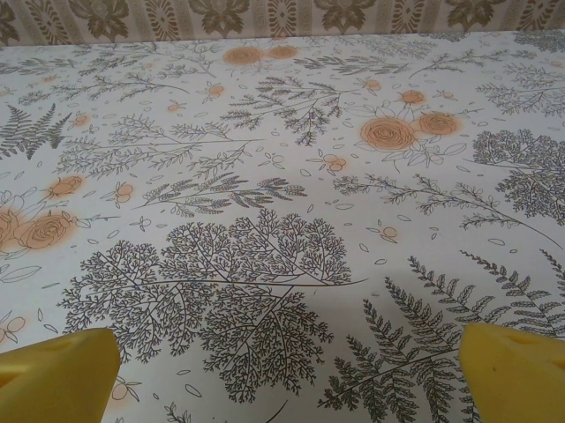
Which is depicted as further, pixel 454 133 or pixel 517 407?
pixel 454 133

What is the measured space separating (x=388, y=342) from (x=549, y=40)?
36.6cm

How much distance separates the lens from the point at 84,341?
0.081m

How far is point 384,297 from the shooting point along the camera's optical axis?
0.576 ft

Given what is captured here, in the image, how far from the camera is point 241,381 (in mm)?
153

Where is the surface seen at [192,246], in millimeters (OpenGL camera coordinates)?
(-55, -21, -202)

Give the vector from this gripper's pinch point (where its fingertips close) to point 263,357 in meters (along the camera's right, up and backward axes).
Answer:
(-0.011, -0.032, -0.066)

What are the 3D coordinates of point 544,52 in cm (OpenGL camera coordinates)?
(25.0, 15.3, -32.8)

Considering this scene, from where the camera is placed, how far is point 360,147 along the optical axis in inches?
9.89

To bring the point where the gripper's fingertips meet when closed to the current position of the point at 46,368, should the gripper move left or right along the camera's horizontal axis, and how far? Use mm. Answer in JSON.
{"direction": "left", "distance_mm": 49}

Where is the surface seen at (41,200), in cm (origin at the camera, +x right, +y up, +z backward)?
(-16.6, 0.7, -23.3)

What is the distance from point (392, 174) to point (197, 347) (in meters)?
0.160

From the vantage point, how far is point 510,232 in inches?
7.78

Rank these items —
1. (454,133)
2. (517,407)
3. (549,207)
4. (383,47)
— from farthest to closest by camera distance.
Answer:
(383,47)
(454,133)
(549,207)
(517,407)

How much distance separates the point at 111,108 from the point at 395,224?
258 millimetres

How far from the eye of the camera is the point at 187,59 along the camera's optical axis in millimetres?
353

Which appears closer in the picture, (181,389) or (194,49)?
(181,389)

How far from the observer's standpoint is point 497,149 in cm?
24.3

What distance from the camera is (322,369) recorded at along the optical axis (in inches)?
6.10

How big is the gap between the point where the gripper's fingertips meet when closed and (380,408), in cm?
8.0

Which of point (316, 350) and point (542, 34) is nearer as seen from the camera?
point (316, 350)

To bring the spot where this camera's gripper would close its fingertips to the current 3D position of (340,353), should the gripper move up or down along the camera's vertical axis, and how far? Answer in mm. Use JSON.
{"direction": "down", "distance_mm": 30}

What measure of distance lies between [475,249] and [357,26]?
0.318m

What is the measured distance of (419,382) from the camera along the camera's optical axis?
0.150 metres

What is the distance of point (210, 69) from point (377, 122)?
17.5 cm

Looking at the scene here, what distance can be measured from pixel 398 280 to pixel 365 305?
0.93 inches

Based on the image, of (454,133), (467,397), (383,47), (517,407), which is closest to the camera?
(517,407)
